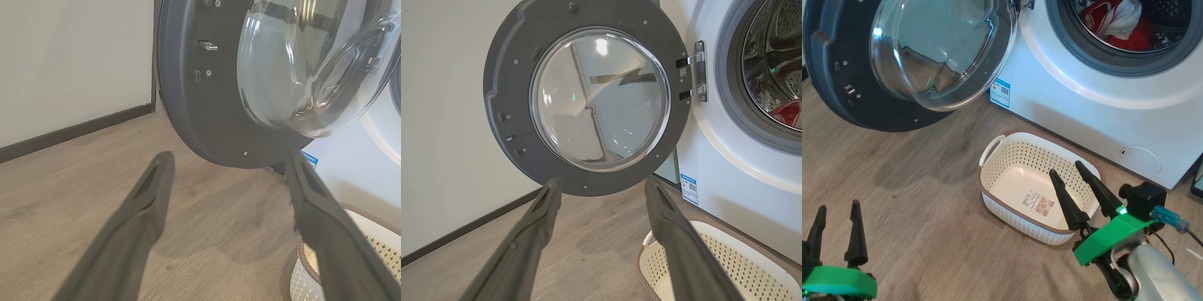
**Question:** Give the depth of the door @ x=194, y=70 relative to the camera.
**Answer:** about 32 cm

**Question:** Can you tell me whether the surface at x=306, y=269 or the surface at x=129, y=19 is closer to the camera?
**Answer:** the surface at x=306, y=269

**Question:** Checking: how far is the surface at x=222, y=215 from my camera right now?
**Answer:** about 79 cm

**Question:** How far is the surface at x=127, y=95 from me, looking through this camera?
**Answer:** about 109 cm

